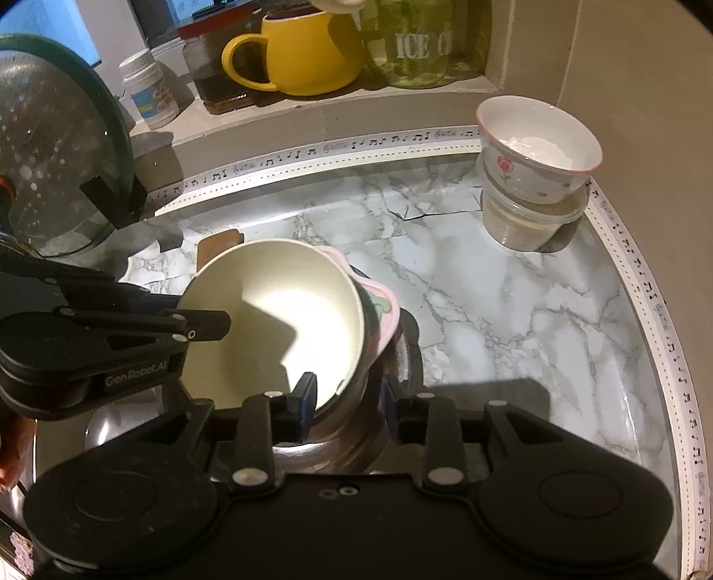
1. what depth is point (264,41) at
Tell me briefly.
It's roughly 8.0 inches from the lens.
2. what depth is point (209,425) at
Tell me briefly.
It's roughly 3.1 inches from the lens.
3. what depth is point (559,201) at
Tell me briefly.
It's roughly 9.0 inches from the lens.
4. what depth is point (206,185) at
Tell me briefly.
It's roughly 12.1 inches from the lens.
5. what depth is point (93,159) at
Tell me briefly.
It's roughly 8.6 inches from the lens.
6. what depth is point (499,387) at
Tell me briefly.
It's roughly 9.4 inches from the lens.
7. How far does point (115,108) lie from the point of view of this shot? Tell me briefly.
Point (115,108) sits about 7.3 inches away.
